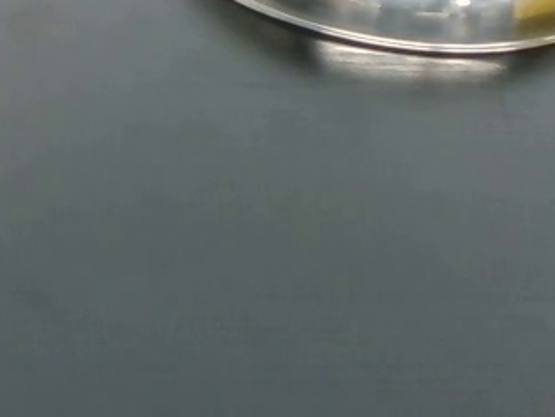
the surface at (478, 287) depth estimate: 0.325 m
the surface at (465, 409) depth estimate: 0.286 m
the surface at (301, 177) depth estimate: 0.358 m
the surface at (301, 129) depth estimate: 0.380 m
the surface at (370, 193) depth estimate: 0.355 m
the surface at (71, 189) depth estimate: 0.339 m
